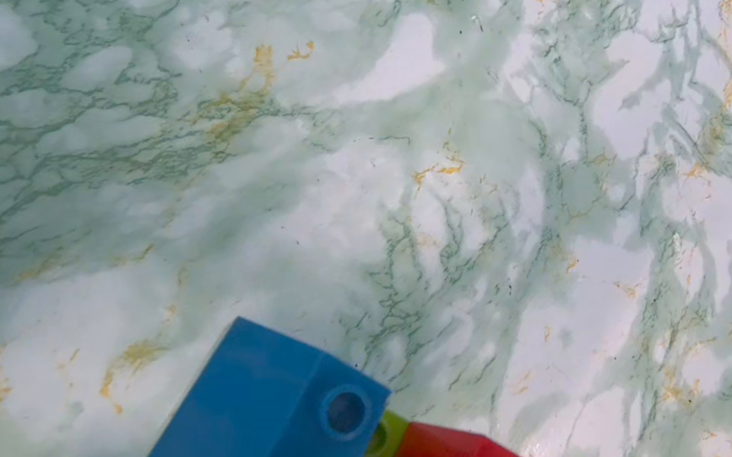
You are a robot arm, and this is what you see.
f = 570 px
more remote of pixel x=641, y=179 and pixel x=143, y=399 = pixel x=641, y=179
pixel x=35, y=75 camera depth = 22.4cm
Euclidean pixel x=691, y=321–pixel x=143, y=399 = 27.6cm
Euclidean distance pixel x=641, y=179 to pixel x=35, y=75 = 28.3cm
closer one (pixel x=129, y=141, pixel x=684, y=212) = pixel x=129, y=141
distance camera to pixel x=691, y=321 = 29.9cm
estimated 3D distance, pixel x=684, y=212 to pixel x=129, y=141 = 28.7cm
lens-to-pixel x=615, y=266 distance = 28.8cm
